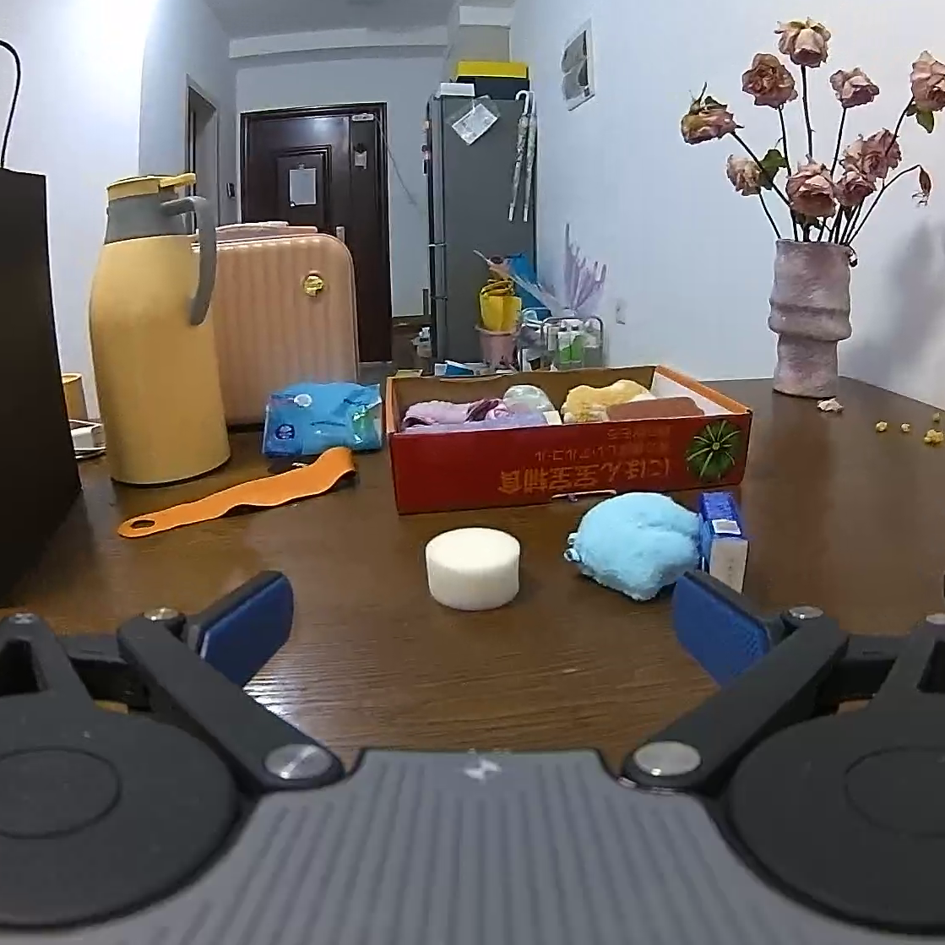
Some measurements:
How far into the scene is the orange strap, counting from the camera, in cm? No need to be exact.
53
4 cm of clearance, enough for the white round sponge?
Nope.
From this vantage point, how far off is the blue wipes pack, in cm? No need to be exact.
66
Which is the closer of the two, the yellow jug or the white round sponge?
white round sponge
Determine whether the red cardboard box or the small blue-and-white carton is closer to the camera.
small blue-and-white carton
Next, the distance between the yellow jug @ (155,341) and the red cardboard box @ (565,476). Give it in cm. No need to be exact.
40
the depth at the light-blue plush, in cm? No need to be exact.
39
